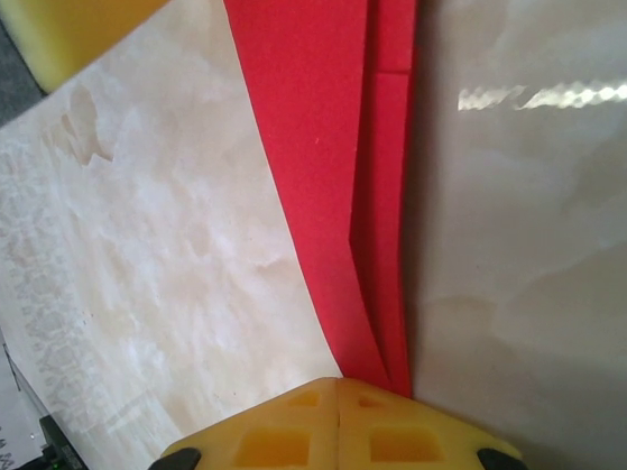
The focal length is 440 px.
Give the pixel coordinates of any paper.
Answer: column 317, row 127
